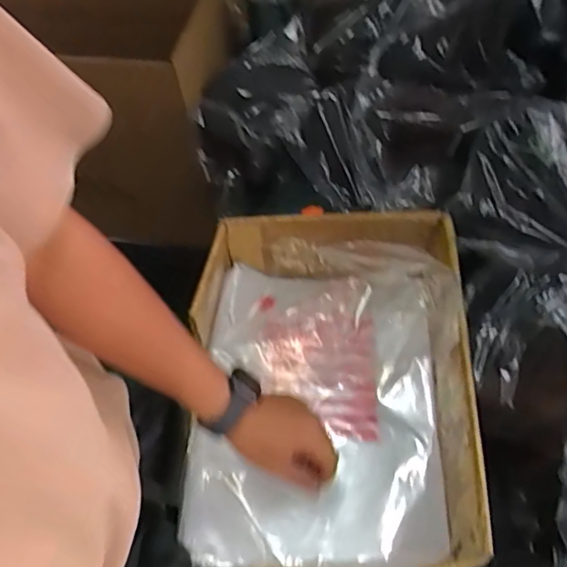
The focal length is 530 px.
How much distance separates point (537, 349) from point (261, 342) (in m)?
0.346

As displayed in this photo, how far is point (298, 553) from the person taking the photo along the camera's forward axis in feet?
2.078

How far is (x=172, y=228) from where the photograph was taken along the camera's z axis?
41.81 inches

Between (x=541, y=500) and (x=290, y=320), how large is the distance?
381mm

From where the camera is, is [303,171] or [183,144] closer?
[303,171]

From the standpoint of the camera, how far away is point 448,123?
73.1 cm

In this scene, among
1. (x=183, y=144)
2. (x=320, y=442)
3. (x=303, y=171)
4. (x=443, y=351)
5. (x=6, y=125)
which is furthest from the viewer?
(x=183, y=144)

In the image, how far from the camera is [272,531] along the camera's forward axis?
25.19 inches

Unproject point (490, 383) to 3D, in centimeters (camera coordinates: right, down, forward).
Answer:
(22.8, 11.1, 58.0)

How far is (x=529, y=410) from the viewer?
0.575 metres

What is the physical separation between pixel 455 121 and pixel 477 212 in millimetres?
151

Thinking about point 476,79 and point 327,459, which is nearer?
point 327,459

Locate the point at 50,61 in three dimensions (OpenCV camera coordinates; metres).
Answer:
(-0.156, -0.149, 0.355)

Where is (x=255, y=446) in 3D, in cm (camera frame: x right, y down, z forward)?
(-2.9, 16.6, 53.1)

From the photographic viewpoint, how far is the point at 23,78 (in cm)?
34.0

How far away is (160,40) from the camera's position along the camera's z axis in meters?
1.349

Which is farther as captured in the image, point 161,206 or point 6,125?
point 161,206

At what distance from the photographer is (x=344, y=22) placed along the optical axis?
0.934 meters

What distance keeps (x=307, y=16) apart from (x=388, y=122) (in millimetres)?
371

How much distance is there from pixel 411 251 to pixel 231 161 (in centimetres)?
44.0

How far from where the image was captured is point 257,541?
623 millimetres

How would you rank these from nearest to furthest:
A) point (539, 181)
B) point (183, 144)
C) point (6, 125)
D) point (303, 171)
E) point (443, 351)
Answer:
point (6, 125)
point (539, 181)
point (443, 351)
point (303, 171)
point (183, 144)

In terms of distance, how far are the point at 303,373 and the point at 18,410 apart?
0.498 metres
